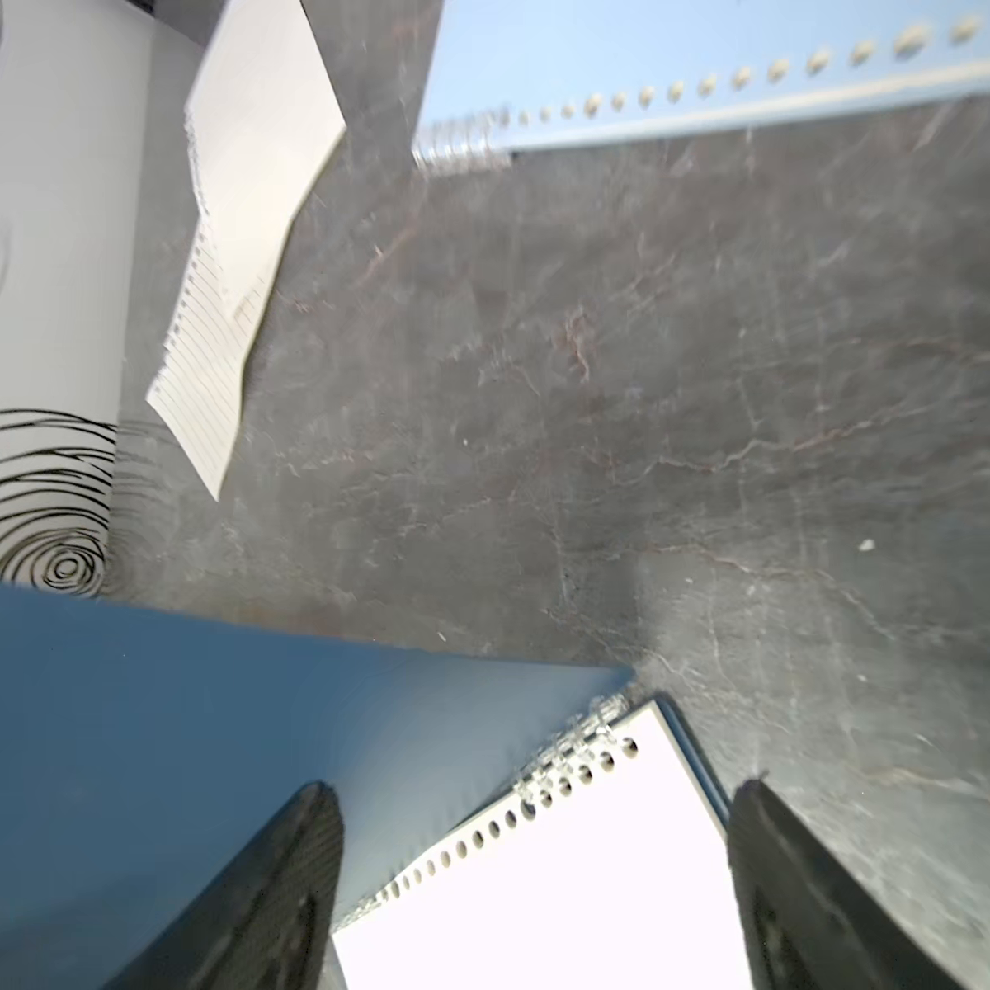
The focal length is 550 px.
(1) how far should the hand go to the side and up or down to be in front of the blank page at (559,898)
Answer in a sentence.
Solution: Adjust 0.3 in to the right and 3.8 in down.
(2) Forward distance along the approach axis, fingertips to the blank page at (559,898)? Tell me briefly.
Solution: 1.6 in or so.
